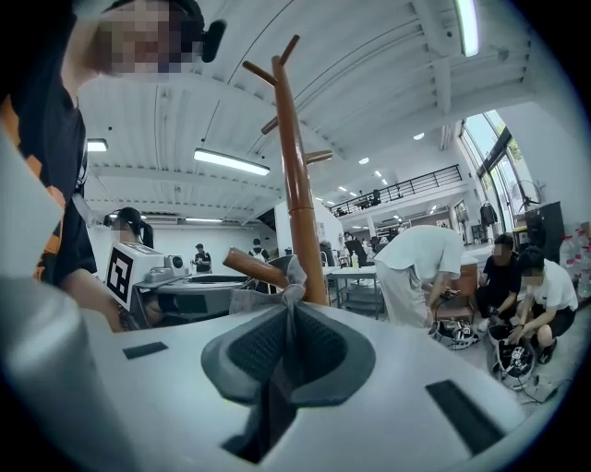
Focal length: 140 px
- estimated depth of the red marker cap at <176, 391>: Not found
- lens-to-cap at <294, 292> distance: 0.3 ft
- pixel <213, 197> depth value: 11.4 ft
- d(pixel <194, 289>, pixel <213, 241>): 15.2 ft
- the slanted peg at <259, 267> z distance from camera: 0.4 ft
